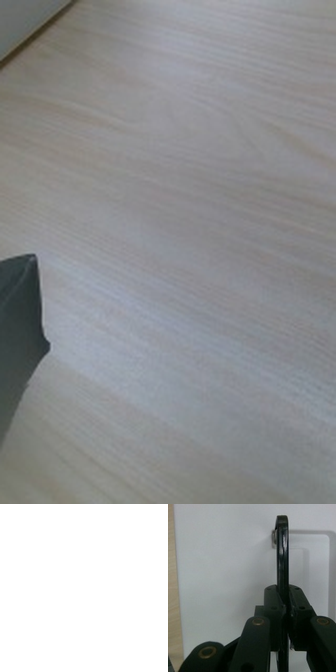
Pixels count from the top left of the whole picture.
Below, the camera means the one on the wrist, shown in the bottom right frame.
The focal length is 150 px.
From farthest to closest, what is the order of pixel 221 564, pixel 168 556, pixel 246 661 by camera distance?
pixel 168 556, pixel 221 564, pixel 246 661

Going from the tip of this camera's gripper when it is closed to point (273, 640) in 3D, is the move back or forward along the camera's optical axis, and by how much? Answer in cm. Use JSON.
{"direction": "back", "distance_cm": 3.2}

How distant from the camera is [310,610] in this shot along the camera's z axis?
76 millimetres

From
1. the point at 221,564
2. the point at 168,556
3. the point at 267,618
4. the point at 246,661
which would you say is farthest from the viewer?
the point at 168,556

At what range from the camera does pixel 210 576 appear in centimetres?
15.8

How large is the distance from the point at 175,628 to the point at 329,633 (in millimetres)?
323

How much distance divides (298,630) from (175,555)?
0.290 meters

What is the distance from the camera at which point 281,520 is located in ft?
0.282

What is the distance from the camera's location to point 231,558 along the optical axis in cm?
15.5

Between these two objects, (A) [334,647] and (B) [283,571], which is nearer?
(A) [334,647]

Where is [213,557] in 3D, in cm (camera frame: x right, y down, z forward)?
(-3.7, -3.0, 15.3)

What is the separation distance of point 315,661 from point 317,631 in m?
0.015

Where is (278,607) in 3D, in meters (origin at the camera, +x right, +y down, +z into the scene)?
(0.014, 0.010, 0.081)

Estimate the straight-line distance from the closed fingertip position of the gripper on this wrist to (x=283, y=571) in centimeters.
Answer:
2.6

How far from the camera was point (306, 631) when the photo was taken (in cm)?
7.7

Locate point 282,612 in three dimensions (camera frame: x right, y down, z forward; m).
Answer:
(0.016, 0.013, 0.080)

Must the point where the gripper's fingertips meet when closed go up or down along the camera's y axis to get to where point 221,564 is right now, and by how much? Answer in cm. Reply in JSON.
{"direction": "up", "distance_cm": 3.0}

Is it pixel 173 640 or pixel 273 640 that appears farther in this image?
pixel 173 640

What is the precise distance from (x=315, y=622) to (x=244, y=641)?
3.5 centimetres

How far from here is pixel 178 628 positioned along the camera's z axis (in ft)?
1.046

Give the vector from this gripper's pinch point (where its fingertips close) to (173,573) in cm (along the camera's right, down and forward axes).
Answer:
(-16.9, -3.4, 19.2)

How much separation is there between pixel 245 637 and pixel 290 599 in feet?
0.134

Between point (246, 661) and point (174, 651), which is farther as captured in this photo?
point (174, 651)

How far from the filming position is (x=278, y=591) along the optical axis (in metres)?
0.098

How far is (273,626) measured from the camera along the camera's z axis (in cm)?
7.9

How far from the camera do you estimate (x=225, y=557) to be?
0.154m
